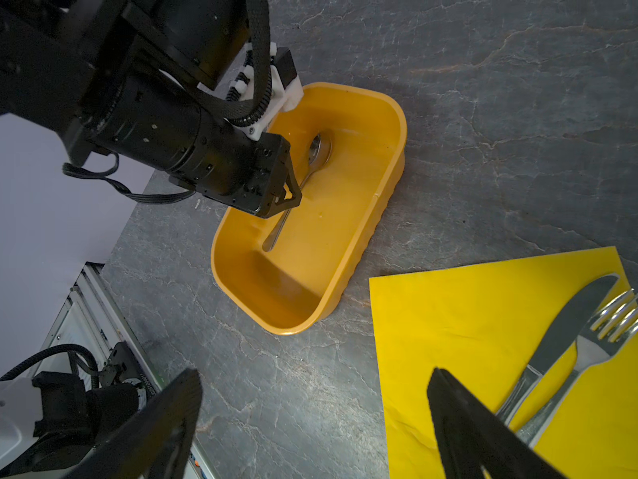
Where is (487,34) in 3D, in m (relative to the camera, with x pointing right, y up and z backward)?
(0.187, 0.214, -0.297)

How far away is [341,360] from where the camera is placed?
0.290 meters

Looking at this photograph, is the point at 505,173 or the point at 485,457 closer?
the point at 485,457

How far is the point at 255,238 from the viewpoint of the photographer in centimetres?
36.5

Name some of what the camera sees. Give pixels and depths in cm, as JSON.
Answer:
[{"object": "fork", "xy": [605, 339], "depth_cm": 20.8}, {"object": "knife", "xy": [573, 328], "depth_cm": 21.7}]

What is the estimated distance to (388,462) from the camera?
25.4 centimetres

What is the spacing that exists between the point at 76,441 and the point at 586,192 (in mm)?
559

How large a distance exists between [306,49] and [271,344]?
412 millimetres

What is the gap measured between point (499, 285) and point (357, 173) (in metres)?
0.180

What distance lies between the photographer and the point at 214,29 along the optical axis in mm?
147

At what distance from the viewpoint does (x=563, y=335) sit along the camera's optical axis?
21.8 centimetres

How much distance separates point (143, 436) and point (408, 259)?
255mm

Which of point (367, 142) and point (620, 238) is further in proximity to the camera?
point (367, 142)

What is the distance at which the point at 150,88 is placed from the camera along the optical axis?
152 mm

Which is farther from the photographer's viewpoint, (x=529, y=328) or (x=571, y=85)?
(x=571, y=85)

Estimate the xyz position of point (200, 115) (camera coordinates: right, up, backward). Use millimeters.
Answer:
(-83, 82, -185)

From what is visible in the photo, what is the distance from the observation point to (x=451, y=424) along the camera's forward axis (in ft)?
0.261

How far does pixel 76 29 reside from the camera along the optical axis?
0.404ft
